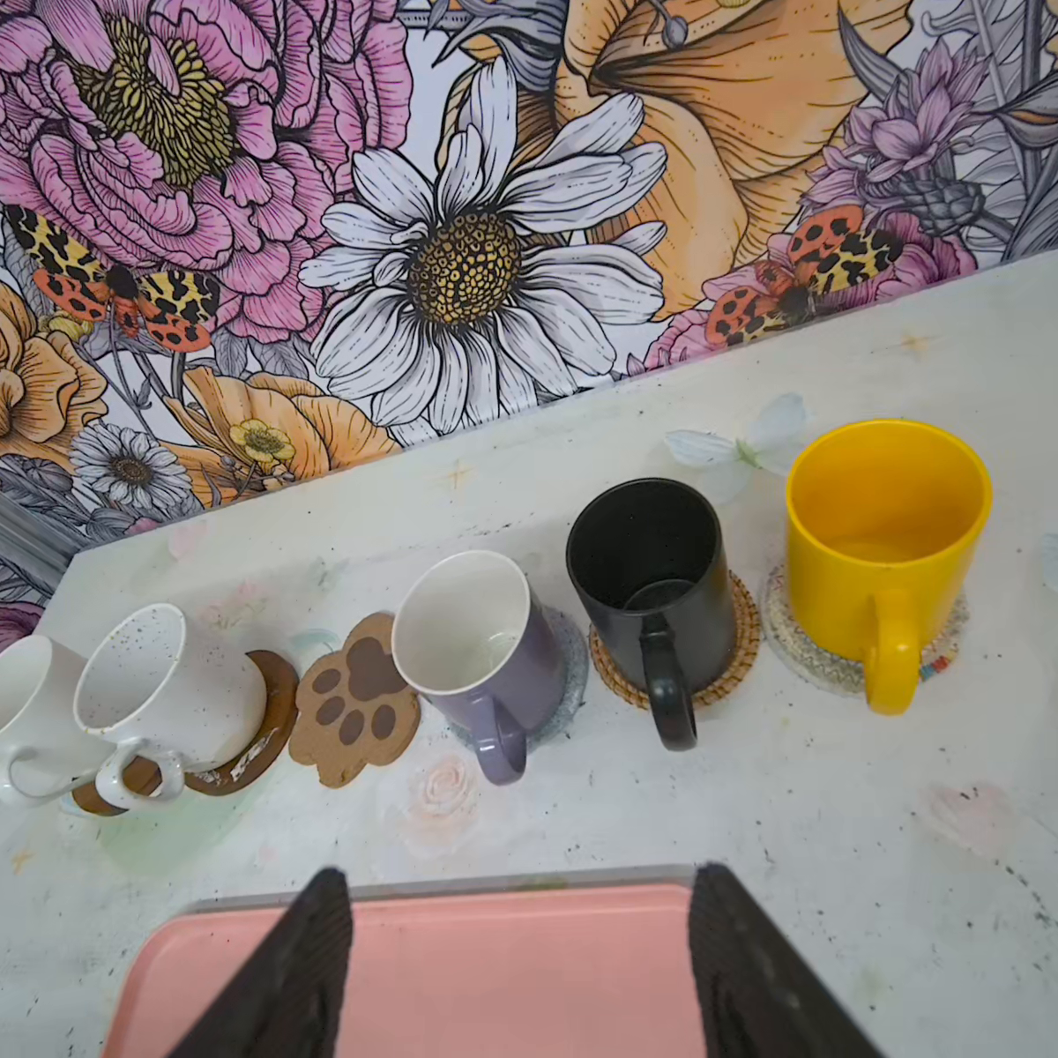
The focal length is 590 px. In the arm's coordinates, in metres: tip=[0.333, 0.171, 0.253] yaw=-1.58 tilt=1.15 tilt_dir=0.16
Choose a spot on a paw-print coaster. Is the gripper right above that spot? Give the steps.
Paw-print coaster: at (353, 702)
Where the gripper would land: (703, 991)
Offset right in the picture ≈ -0.222 m
Offset up in the picture ≈ 0.174 m
Picture right, in the arm's axes = (cos(yaw), sin(yaw)) = (cos(-1.58), sin(-1.58)) = (-0.009, -1.000)
Picture up, in the arm's axes = (-sin(yaw), cos(yaw)) = (1.000, -0.009)
Move = offset right * picture right + offset up * picture up = -0.222 * (-0.009, -1.000) + 0.174 * (1.000, -0.009) = (0.176, 0.220) m
Target = tip + move = (0.333, 0.171) + (0.176, 0.220) = (0.509, 0.391) m
Distance to move = sqrt(0.176^2 + 0.220^2) = 0.282 m
Lined up (within 0.02 m)? 0.282 >= 0.02, so no
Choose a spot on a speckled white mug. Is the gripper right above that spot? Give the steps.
Speckled white mug: at (175, 677)
Where the gripper would land: (703, 991)
Offset right in the picture ≈ -0.289 m
Offset up in the picture ≈ 0.160 m
Picture right, in the arm's axes = (cos(yaw), sin(yaw)) = (cos(-1.58), sin(-1.58)) = (-0.009, -1.000)
Picture up, in the arm's axes = (-sin(yaw), cos(yaw)) = (1.000, -0.009)
Move = offset right * picture right + offset up * picture up = -0.289 * (-0.009, -1.000) + 0.160 * (1.000, -0.009) = (0.163, 0.288) m
Target = tip + move = (0.333, 0.171) + (0.163, 0.288) = (0.496, 0.459) m
Distance to move = sqrt(0.163^2 + 0.288^2) = 0.331 m
Lined up (within 0.02 m)? 0.331 >= 0.02, so no
